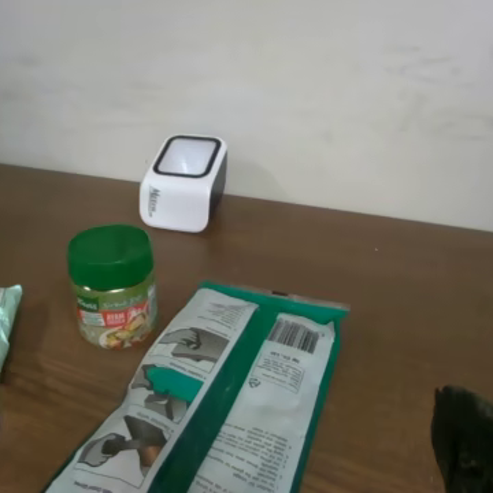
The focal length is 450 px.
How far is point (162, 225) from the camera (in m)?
0.556
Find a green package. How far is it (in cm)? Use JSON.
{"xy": [206, 432], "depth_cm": 27.6}
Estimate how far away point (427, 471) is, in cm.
26.9
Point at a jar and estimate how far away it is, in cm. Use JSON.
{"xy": [108, 251], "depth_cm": 33.9}
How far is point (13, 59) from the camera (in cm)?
69.0
